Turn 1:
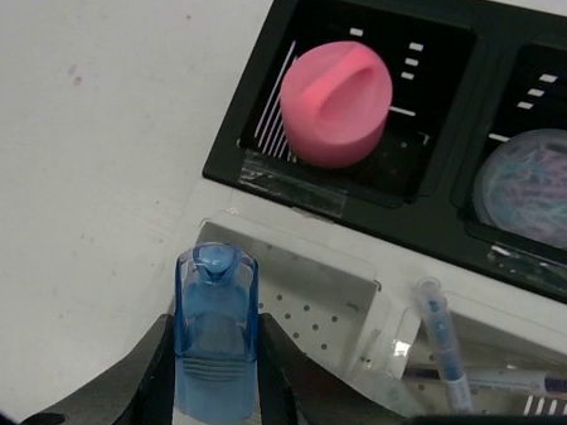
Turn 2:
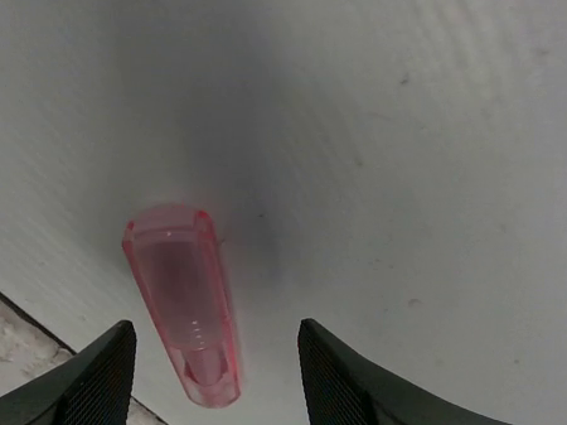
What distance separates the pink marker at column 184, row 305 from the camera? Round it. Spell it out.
Fifteen centimetres

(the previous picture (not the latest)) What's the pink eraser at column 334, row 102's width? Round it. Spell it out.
Four centimetres

